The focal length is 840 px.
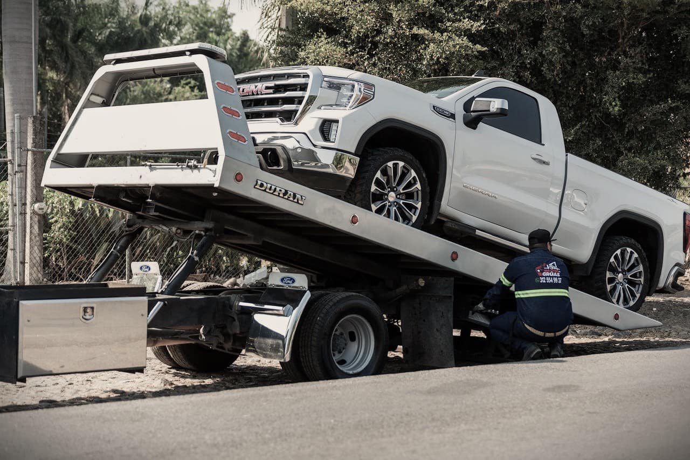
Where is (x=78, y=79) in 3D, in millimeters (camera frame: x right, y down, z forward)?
(-9345, -5302, 29531)

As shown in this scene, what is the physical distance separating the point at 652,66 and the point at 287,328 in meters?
10.4

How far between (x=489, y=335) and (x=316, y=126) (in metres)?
2.86

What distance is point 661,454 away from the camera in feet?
13.6

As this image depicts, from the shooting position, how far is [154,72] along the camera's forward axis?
628cm

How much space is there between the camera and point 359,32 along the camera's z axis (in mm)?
13602

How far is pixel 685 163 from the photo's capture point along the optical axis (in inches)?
571

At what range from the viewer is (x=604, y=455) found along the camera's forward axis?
4.07 meters

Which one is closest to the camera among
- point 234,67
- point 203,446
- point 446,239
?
point 203,446

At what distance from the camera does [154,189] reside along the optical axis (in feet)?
19.7

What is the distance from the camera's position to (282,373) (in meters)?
7.66

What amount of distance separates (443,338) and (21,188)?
5.37 meters

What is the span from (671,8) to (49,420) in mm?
11723

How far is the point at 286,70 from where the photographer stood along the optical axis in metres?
6.72

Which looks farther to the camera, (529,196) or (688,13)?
(688,13)

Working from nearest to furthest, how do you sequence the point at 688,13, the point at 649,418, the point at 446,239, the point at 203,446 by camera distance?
the point at 203,446
the point at 649,418
the point at 446,239
the point at 688,13

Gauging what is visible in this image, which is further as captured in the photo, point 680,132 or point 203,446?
point 680,132

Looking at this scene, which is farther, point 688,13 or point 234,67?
point 234,67

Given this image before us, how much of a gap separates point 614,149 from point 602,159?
25cm

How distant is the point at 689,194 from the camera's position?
19.9 meters

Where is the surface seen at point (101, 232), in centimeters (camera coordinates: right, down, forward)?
(-346, 3, 1192)

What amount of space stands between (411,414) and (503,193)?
3.34 m

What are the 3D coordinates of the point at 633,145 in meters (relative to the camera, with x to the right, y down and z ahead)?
(4.75, -1.39, 13.86)
